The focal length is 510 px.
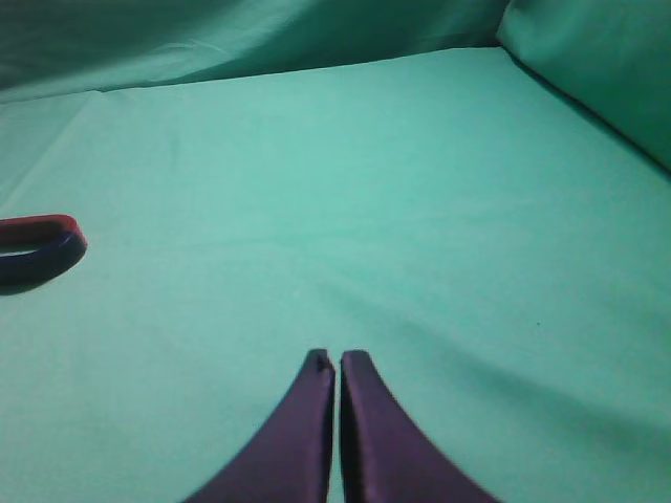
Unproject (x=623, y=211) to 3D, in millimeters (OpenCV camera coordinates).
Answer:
(200, -15, 363)

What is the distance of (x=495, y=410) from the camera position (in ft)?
0.823

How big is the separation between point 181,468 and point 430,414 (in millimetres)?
119

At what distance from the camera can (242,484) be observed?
6.5cm

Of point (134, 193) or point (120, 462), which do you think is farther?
point (134, 193)

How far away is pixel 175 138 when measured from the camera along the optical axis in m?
0.483

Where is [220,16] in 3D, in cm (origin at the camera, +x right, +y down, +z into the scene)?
(-12.8, -23.7, 56.6)

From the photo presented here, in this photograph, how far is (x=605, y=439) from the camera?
237 millimetres

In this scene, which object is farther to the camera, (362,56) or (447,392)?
(362,56)

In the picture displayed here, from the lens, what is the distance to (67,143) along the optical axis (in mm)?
489

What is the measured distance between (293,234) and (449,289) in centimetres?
11.5

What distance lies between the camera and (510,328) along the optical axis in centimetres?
28.9

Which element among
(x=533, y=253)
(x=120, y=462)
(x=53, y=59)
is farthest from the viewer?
(x=53, y=59)

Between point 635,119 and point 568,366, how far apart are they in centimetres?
26.0

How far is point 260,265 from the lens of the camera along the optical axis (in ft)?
1.113

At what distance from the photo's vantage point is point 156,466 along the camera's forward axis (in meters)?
0.238

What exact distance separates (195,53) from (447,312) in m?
0.442

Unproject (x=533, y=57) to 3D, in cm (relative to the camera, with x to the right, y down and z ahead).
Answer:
(21.3, -19.2, 56.7)

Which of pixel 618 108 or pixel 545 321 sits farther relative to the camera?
pixel 618 108

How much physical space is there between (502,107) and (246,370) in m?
0.359

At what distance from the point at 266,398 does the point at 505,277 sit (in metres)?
0.162

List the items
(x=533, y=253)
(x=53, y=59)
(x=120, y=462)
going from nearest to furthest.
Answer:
1. (x=120, y=462)
2. (x=533, y=253)
3. (x=53, y=59)

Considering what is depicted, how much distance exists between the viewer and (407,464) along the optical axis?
71mm
